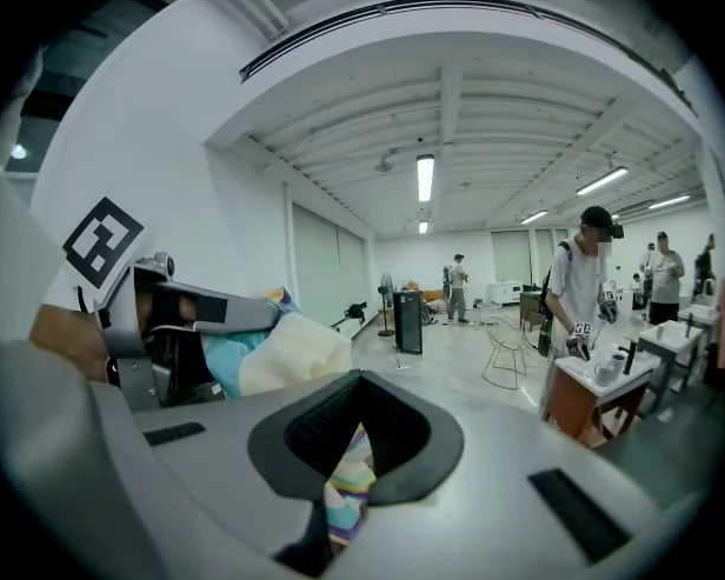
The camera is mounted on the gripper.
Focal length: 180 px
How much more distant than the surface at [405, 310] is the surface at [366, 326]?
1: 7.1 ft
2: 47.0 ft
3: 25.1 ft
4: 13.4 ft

1: 7.1 ft

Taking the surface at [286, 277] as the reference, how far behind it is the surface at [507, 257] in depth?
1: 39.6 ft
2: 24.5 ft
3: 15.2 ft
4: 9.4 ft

4: 9.4 ft

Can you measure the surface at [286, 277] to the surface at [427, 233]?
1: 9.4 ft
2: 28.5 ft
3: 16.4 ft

3: 16.4 ft

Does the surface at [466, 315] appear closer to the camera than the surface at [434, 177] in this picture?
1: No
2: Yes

1: No

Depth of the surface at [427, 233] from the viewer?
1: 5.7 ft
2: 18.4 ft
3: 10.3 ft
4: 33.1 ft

2: 18.4 ft

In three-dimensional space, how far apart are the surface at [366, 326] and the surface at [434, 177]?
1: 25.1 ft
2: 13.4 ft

2: 13.4 ft

